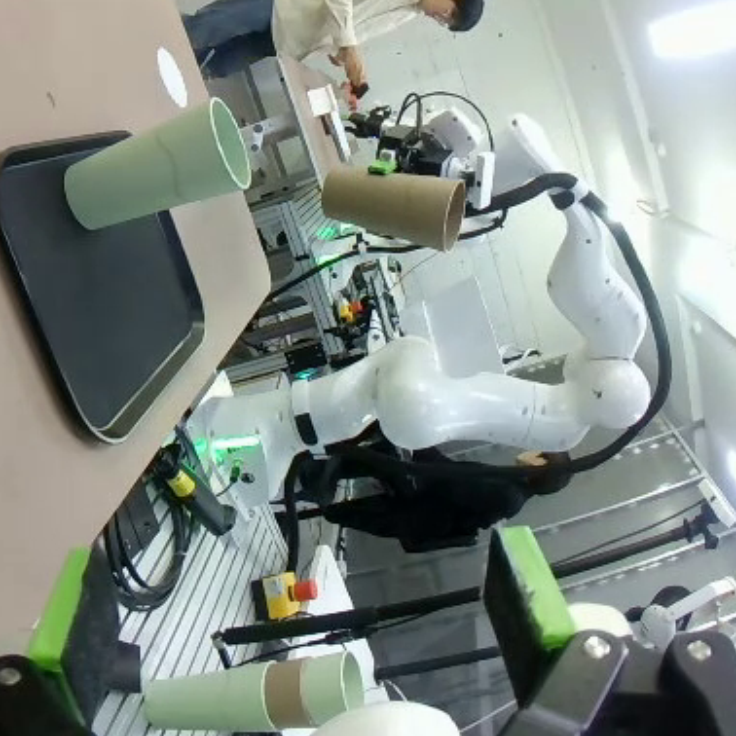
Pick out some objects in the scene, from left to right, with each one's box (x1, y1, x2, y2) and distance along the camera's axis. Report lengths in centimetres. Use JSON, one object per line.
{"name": "green cup", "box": [64, 97, 251, 230], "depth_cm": 58.2}
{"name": "green cup", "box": [144, 662, 275, 732], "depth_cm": 69.0}
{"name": "white round sticker", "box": [158, 47, 189, 107], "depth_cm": 101.9}
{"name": "green cup", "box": [300, 650, 364, 726], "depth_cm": 67.5}

